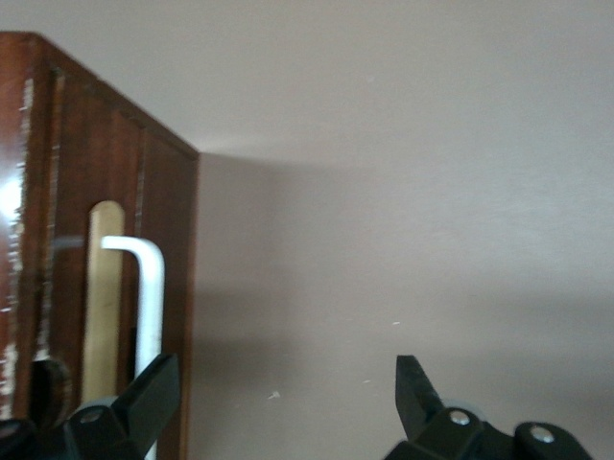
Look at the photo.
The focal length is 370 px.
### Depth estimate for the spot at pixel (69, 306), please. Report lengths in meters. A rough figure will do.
around 0.19 m

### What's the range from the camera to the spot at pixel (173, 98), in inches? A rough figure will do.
around 15 in

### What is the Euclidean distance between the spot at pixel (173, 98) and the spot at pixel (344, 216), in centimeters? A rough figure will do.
around 21 cm

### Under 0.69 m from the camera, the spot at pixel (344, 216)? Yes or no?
yes

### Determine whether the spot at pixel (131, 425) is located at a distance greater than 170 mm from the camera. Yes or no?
no

